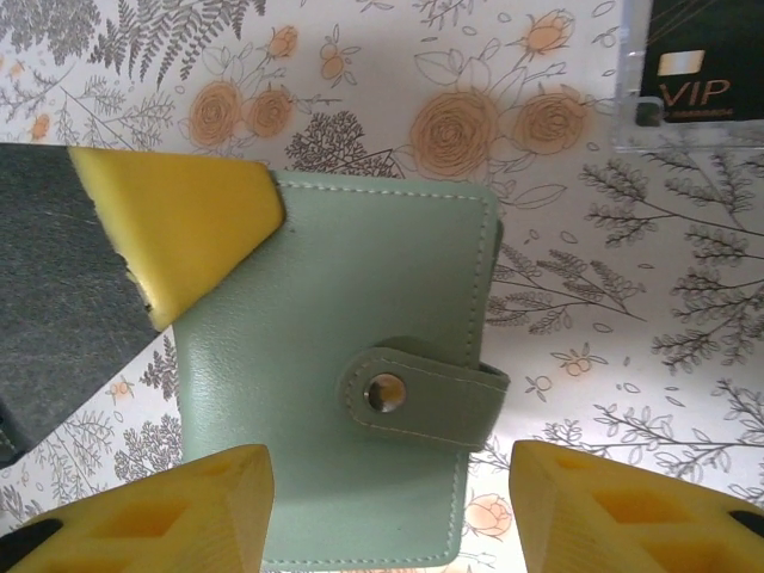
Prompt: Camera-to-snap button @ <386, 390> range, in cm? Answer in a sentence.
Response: The snap button @ <386, 390> is at a depth of 10.8 cm.

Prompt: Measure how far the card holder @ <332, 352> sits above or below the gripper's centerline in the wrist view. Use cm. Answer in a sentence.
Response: In the wrist camera image, the vertical offset of the card holder @ <332, 352> from the gripper's pointing line is 1.0 cm up.

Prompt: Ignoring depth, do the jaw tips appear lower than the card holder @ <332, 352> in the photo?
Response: Yes.

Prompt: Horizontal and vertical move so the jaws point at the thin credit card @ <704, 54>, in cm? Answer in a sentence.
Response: The sideways and vertical offset from the gripper's axis to the thin credit card @ <704, 54> is 9.8 cm right and 7.6 cm up.

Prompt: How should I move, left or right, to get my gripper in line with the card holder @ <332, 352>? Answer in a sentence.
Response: In this image, the card holder @ <332, 352> sits on the gripper's left.

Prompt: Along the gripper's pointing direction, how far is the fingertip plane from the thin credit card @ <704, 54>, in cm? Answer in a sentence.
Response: Measured along the approach axis, the fingertips are short of the thin credit card @ <704, 54> by 8.9 cm.

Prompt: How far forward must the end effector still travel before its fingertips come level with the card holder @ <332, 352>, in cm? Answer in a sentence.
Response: The along-axis distance from the fingertips to the card holder @ <332, 352> works out to 2.5 cm.

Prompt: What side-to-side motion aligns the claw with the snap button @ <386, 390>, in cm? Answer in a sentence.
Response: Centering the tool tip on the snap button @ <386, 390> calls for a sideways translation of 0.1 cm left.

